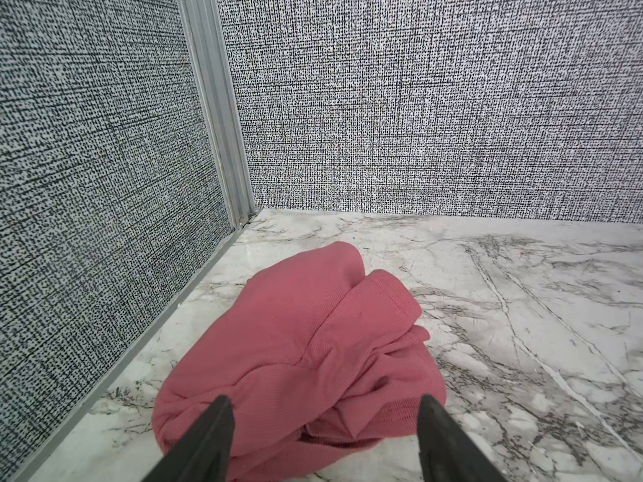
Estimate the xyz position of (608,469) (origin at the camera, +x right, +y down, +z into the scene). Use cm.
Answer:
(18.0, 13.4, 17.0)

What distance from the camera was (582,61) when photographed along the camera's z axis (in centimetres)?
37.4

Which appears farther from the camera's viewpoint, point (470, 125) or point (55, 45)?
point (470, 125)

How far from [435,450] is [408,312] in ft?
0.531

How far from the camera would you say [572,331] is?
0.258 metres

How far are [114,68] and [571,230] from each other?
60.8 cm

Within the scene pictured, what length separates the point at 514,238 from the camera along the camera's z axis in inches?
15.34

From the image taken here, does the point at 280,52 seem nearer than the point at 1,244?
No

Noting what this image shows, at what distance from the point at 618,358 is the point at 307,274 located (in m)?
0.269

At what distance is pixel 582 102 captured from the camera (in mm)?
393

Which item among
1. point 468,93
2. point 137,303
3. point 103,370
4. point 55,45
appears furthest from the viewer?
point 468,93

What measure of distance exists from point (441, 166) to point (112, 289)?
0.490 m

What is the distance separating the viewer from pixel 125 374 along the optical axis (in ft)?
0.809

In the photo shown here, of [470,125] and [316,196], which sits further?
[316,196]

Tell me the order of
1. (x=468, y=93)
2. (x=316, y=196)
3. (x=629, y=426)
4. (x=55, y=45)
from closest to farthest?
(x=629, y=426) → (x=55, y=45) → (x=468, y=93) → (x=316, y=196)

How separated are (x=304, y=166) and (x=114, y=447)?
43.0cm

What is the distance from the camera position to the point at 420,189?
48.8 centimetres

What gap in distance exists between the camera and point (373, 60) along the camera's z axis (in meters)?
0.420

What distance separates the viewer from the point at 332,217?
18.59 inches

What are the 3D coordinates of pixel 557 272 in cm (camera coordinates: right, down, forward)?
(27.4, 3.5, 32.5)

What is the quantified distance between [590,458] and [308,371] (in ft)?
0.619

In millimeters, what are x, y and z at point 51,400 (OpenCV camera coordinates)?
(-253, 139, 257)

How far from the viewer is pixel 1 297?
224 millimetres
